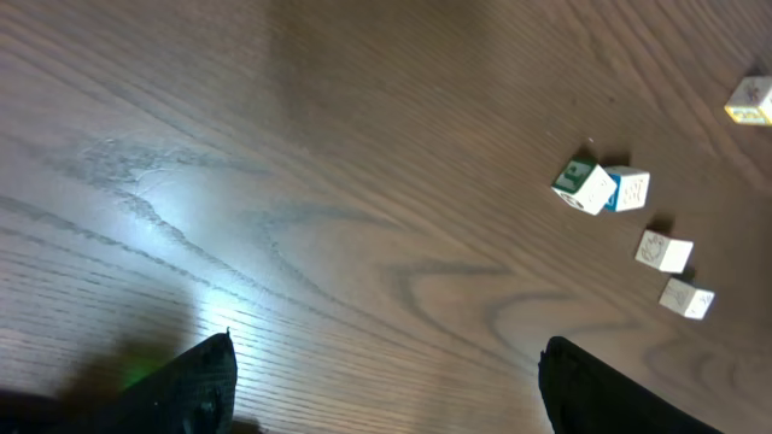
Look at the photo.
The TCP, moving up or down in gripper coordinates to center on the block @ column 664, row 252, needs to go 11.2cm down.
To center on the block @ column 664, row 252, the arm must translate right.
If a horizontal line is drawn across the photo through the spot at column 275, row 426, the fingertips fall above it.
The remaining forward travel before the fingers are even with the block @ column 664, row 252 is 23.4cm.
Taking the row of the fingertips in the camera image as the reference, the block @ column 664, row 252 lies above it.
